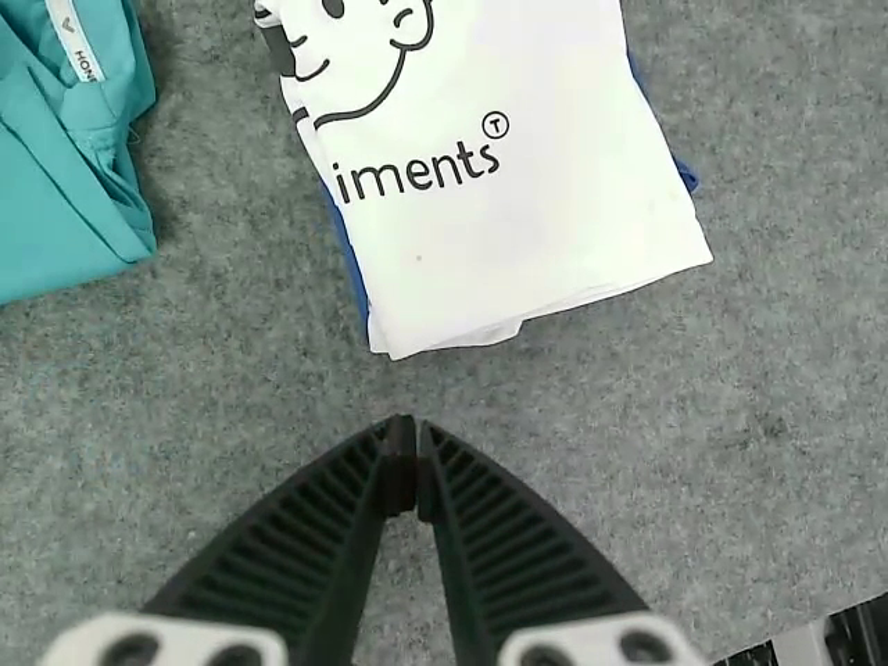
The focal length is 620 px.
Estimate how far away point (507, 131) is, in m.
0.275
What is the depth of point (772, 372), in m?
0.325
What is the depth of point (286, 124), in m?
0.281
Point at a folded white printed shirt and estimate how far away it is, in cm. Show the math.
Pixel: (526, 236)
Edge pixels: (328, 188), (634, 80)
Span in pixels = sqrt((634 - 328)^2 + (188 - 80)^2) = 324 px
Actual span ≈ 13.9 cm
Depth = focal length * actual span / span in pixels = 620 * 13.9 / 324 = 26.6 cm
